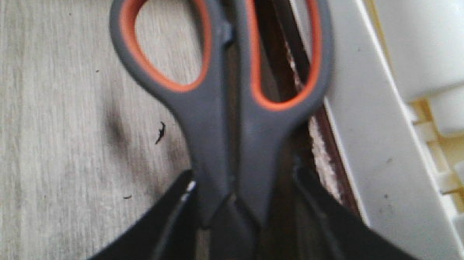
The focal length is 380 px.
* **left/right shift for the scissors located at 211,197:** Left by 1.2 centimeters.
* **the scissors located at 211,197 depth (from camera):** 10.5 centimeters.
